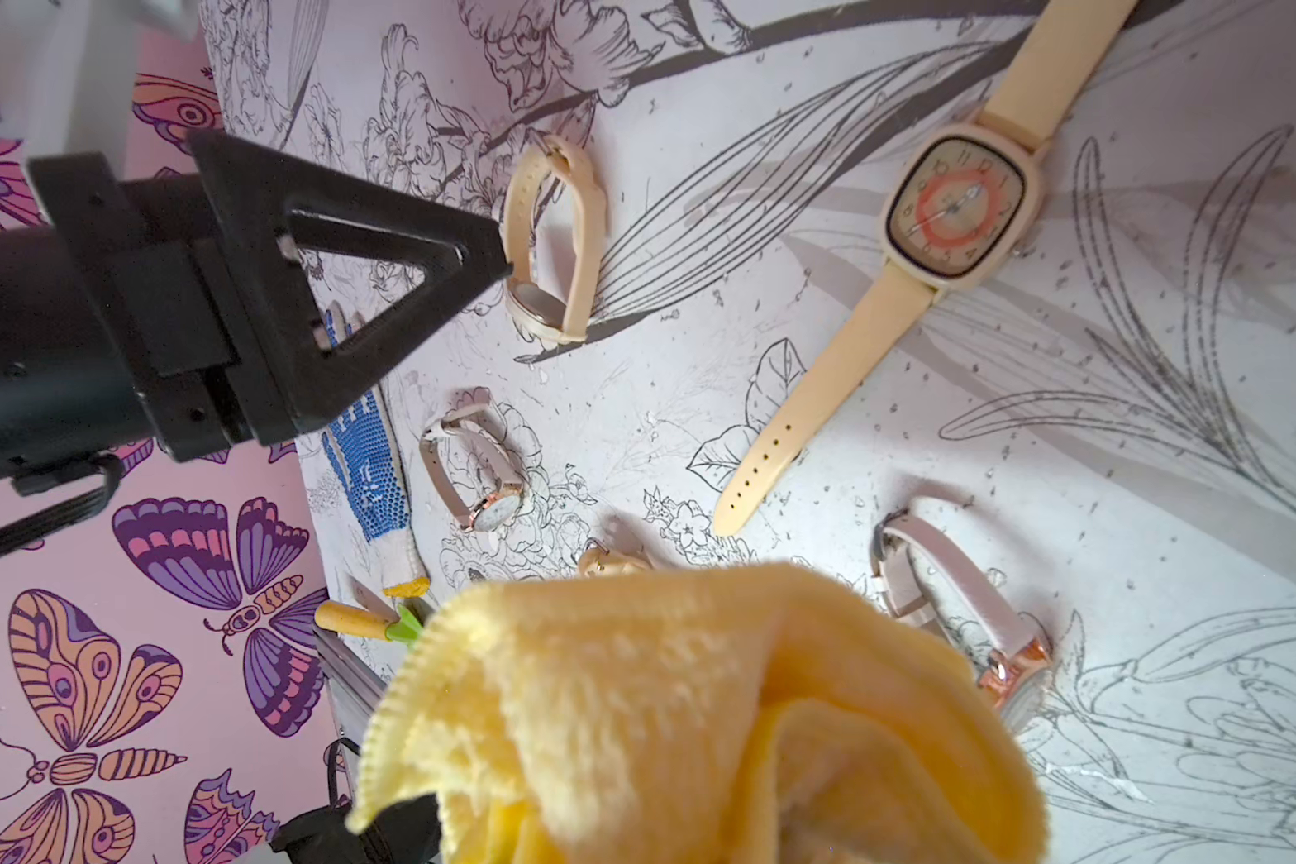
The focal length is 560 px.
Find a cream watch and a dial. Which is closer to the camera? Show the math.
Cream watch: pixel (549, 318), depth ≈ 25.0 cm
Dial: pixel (962, 194), depth ≈ 14.1 cm
Compare the depths: 14.1 < 25.0
Closer to the camera: dial
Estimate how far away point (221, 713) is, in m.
0.647
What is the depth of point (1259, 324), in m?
0.118
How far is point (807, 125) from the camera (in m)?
0.168
